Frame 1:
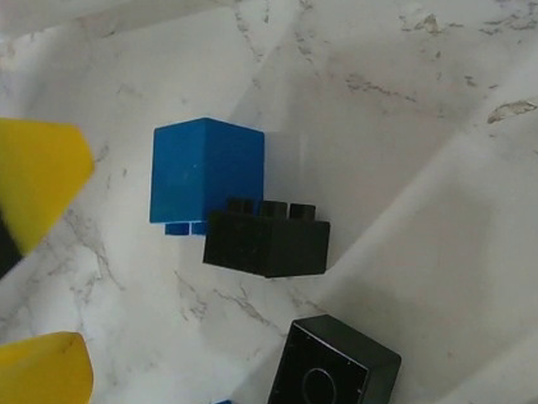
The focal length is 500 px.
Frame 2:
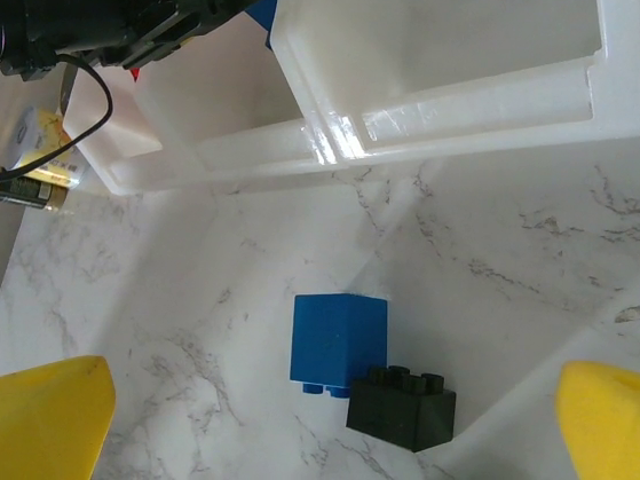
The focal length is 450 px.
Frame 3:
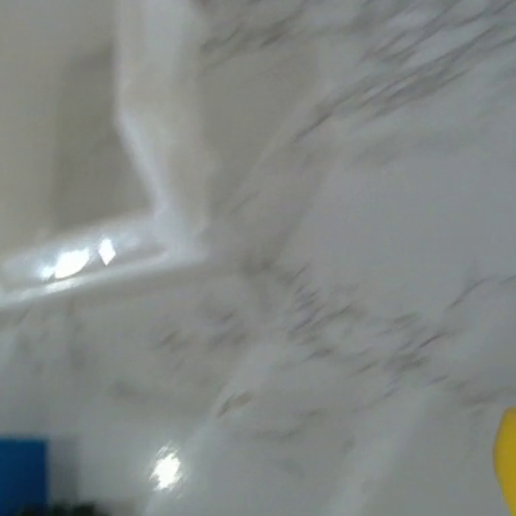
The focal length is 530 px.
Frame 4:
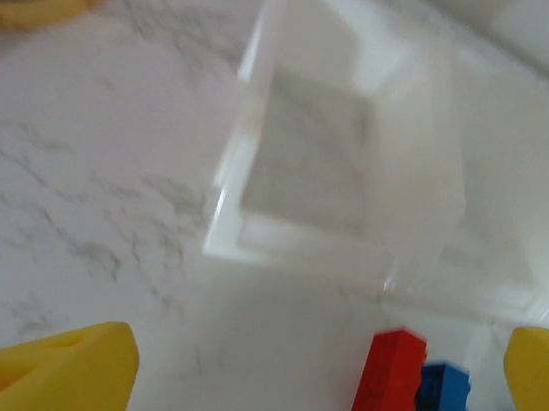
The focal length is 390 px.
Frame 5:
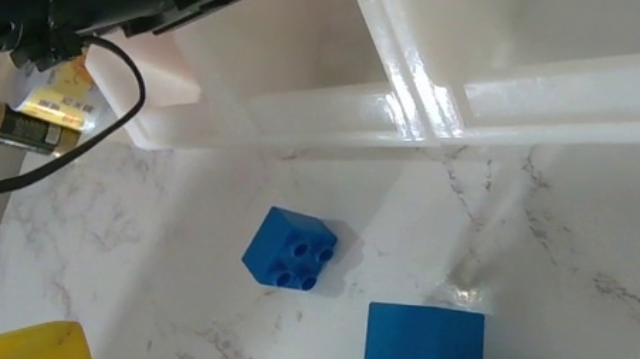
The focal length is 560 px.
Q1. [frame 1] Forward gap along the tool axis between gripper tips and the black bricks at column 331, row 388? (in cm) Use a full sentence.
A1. The gripper's remaining advance to be level with the black bricks at column 331, row 388 is 3.9 centimetres.

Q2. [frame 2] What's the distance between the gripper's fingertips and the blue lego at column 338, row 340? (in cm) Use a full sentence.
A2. From the end effector fingertips to the blue lego at column 338, row 340 it is 9.9 centimetres.

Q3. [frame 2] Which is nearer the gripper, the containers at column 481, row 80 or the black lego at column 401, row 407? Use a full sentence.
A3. In the comparison of the black lego at column 401, row 407 and the containers at column 481, row 80, the gripper's nearest is the black lego.

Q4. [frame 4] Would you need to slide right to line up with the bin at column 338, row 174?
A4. yep

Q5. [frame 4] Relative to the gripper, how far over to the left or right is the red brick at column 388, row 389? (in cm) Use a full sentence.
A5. The left/right displacement of the red brick at column 388, row 389 relative to the tool tip is 3.7 centimetres right.

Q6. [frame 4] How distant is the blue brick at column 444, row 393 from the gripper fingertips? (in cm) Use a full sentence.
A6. The gap from the gripper tips to the blue brick at column 444, row 393 is around 16.8 centimetres.

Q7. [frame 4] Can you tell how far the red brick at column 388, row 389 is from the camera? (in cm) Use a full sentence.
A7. The distance from the camera to the red brick at column 388, row 389 is 21.6 centimetres.

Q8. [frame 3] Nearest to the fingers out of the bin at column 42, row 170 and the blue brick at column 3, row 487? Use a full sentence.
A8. Of the bin at column 42, row 170 and the blue brick at column 3, row 487, the fingers are closer to the blue brick.

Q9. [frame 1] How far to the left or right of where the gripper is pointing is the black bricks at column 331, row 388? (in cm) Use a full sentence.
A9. To be in line with the black bricks at column 331, row 388, the fingertips should slide 0.2 centimetres left.

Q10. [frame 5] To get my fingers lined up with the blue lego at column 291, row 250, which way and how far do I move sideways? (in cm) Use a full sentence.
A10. With respect to the gripper tips, the lateral displacement of the blue lego at column 291, row 250 is 3.3 centimetres left.

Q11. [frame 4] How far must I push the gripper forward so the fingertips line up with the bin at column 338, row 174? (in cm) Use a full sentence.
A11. Measured along the approach axis, the fingertips are short of the bin at column 338, row 174 by 20.4 centimetres.

